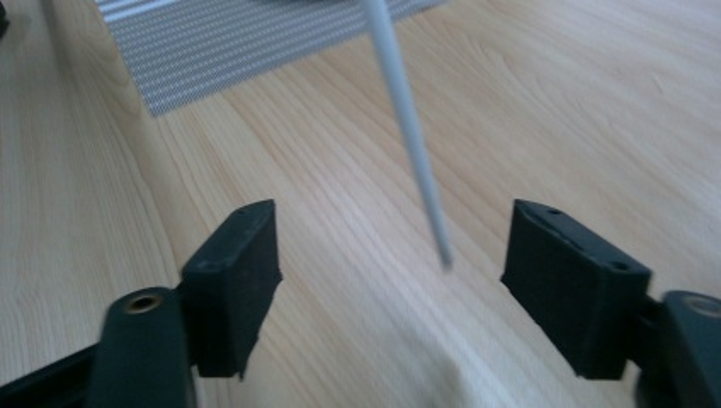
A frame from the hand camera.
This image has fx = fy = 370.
Prompt: So how far away from us is the spot at pixel <451, 51> in this picture (centimeters)? Round it. Write numbers in words.
Response: Twenty-seven centimetres

Prompt: Looking at this photo, is the spot at pixel <478, 362> farther from the camera than the spot at pixel <638, 45>?
Response: Nope

Prompt: Give the depth of the spot at pixel <279, 313> relative to the camera. (in centimeters) Round it. Write numbers in words.
Response: Sixteen centimetres

Prompt: The spot at pixel <24, 133> vs the spot at pixel <653, 184>: is the first one nearer the camera?
Response: Nope

Prompt: How far away does the spot at pixel <412, 284> sit from the point where this was shot (centimeters)? Round it. Write numbers in words.
Response: Sixteen centimetres

